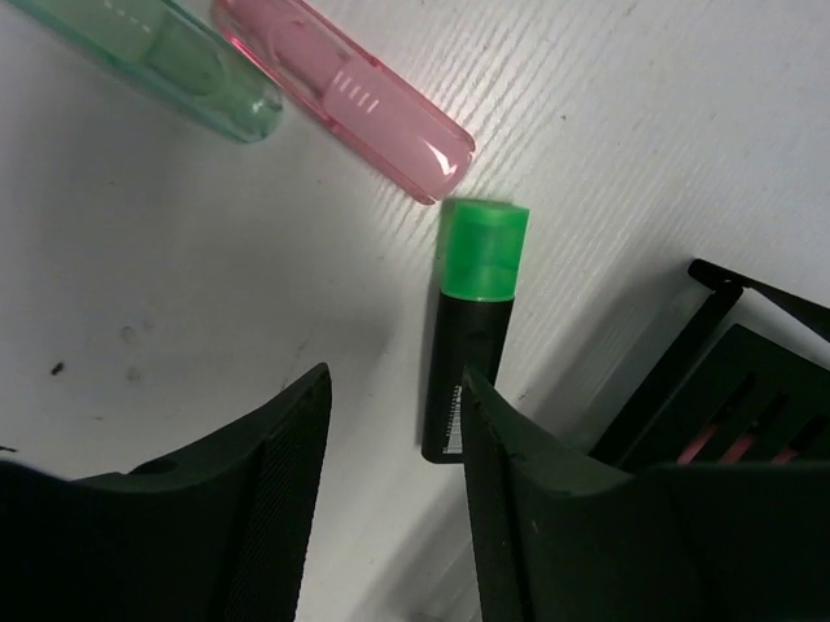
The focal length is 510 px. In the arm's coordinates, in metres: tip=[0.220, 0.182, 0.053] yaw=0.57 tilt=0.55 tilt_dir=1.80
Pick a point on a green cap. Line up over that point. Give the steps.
Green cap: at (485, 245)
Where the gripper would land: (374, 321)
Error right in the image ~ 0.036 m
Error up in the image ~ 0.030 m
Image right, in the arm's axes = (cos(yaw), sin(yaw)) = (cos(0.57), sin(0.57)) = (0.842, 0.540)
Image up, in the arm's axes = (-sin(yaw), cos(yaw)) = (-0.540, 0.842)
Move = error right * image right + error up * image up = 0.036 * (0.842, 0.540) + 0.030 * (-0.540, 0.842) = (0.014, 0.045) m
New position = tip + move = (0.220, 0.182) + (0.014, 0.045) = (0.234, 0.227) m
Length of the move = sqrt(0.014**2 + 0.045**2) = 0.047 m
Lined up before the move (within 0.02 m)? 0.047 >= 0.02, so no
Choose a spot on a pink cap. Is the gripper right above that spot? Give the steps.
Pink cap: at (370, 109)
Where the gripper would land: (374, 321)
Error right in the image ~ -0.001 m
Error up in the image ~ 0.072 m
Image right, in the arm's axes = (cos(yaw), sin(yaw)) = (cos(0.57), sin(0.57)) = (0.842, 0.540)
Image up, in the arm's axes = (-sin(yaw), cos(yaw)) = (-0.540, 0.842)
Move = error right * image right + error up * image up = -0.001 * (0.842, 0.540) + 0.072 * (-0.540, 0.842) = (-0.040, 0.060) m
New position = tip + move = (0.220, 0.182) + (-0.040, 0.060) = (0.180, 0.242) m
Length of the move = sqrt((-0.040)**2 + 0.060**2) = 0.072 m
Lined up (within 0.02 m)? 0.072 >= 0.02, so no
